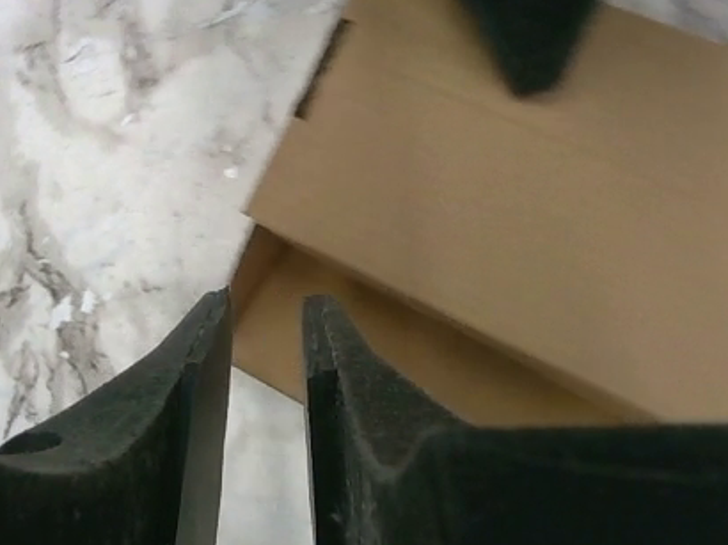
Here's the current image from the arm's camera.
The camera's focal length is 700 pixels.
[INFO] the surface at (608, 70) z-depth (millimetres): 177
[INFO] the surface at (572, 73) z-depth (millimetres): 178
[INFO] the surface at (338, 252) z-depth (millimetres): 184
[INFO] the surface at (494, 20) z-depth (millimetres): 164
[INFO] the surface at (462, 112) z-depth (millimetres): 180
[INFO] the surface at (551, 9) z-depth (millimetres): 157
